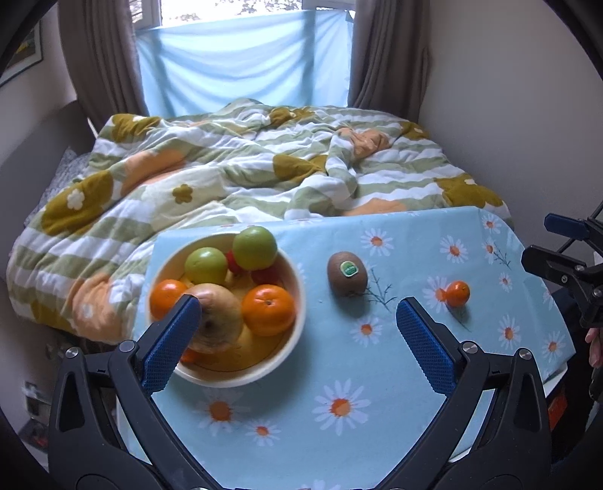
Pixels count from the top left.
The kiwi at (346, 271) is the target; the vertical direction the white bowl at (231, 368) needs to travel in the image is up.
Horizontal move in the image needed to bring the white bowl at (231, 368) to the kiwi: right.
